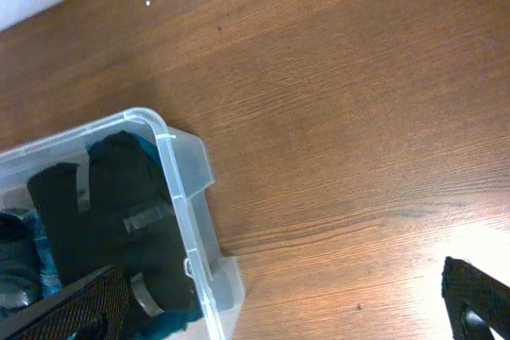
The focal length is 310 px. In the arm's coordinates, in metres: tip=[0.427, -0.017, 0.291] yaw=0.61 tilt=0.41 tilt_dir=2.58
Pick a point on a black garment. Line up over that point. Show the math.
Black garment: pixel (92, 241)
Where the gripper would land: (311, 184)
Offset right in the picture ≈ -0.198 m
Offset up in the picture ≈ -0.044 m
Picture right, in the arm's axes = (cos(yaw), sin(yaw)) = (cos(0.61), sin(0.61)) = (0.820, 0.573)
Picture up, in the arm's axes = (-sin(yaw), cos(yaw)) = (-0.573, 0.820)
Move = offset right × picture right + offset up × picture up = -0.198 × (0.820, 0.573) + (-0.044) × (-0.573, 0.820) = (-0.137, -0.150) m
Target = tip + move = (0.427, -0.017) + (-0.137, -0.150) = (0.290, -0.167) m
Distance to move = √((-0.137)² + (-0.150)²) = 0.203 m
Lined up before the move (within 0.02 m)? 0.203 ≥ 0.02, so no
